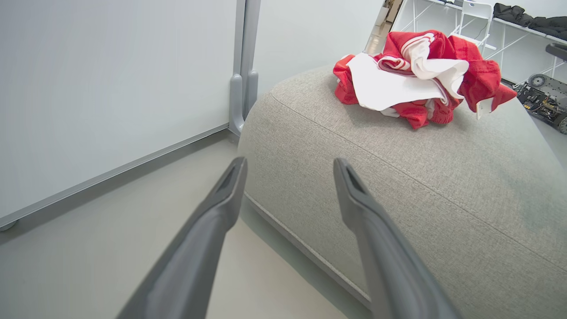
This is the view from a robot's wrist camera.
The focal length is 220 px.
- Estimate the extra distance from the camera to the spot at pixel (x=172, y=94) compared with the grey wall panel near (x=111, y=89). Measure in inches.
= 4.0
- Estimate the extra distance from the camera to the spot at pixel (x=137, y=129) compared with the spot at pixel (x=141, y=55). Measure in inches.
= 2.7
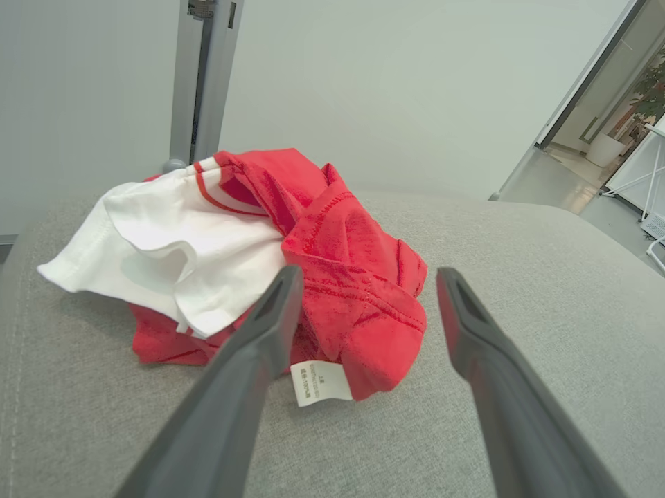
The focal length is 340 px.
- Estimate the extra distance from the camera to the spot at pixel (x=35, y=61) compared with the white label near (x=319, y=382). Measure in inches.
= 9.9
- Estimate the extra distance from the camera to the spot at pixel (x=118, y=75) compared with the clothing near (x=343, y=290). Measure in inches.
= 12.3
